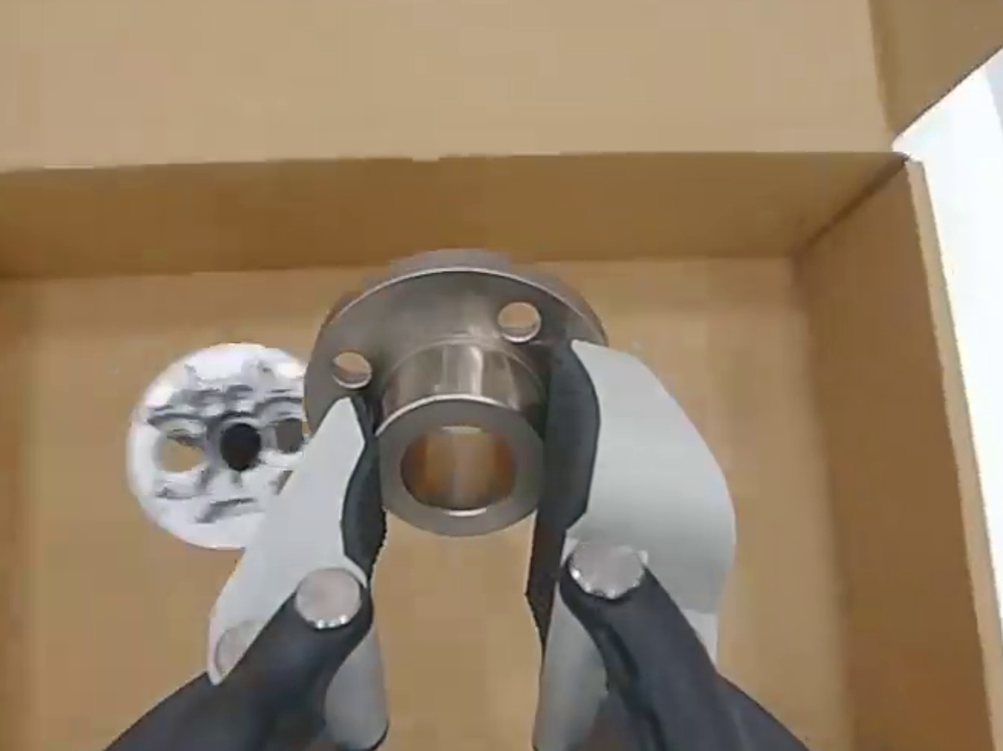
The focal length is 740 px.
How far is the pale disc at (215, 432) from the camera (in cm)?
19.7
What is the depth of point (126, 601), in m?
0.25
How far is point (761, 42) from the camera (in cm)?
22.3
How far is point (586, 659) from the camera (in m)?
0.08
